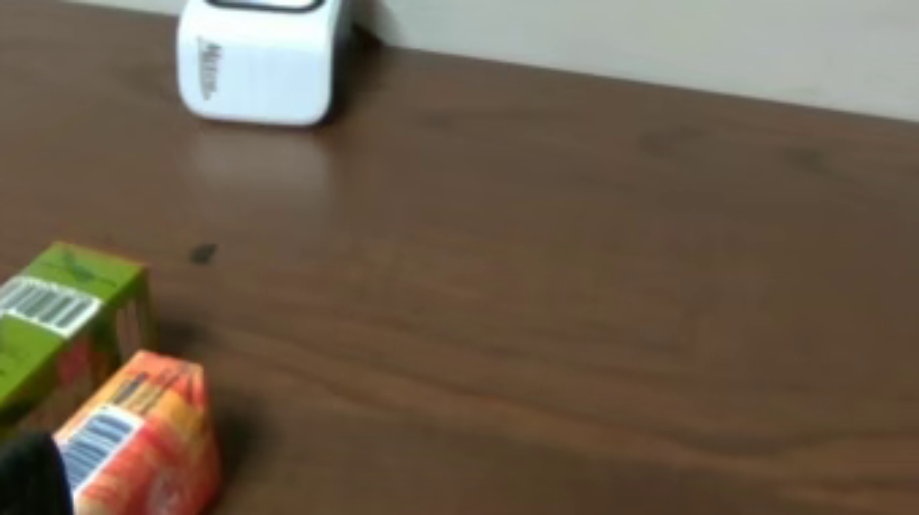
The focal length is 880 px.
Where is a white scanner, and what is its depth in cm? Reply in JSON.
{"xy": [264, 25], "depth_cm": 48.5}
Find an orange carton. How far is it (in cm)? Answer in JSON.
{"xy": [136, 443], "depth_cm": 23.9}
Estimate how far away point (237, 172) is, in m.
0.464
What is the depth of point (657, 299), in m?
0.396
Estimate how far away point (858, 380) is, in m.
0.360
